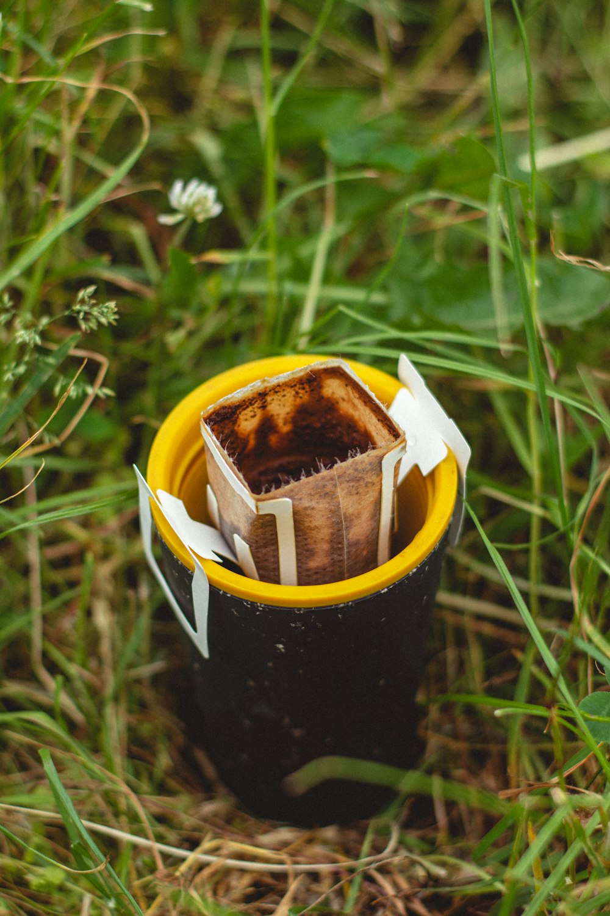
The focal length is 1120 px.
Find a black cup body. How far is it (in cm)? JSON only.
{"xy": [309, 689], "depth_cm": 32.6}
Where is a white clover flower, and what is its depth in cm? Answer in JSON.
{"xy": [191, 203], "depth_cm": 38.5}
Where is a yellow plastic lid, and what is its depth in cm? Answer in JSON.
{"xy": [193, 480], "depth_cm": 34.6}
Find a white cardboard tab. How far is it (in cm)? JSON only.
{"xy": [192, 543], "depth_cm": 30.7}
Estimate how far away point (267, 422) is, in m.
0.331
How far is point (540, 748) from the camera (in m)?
0.389
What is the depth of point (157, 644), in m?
0.433
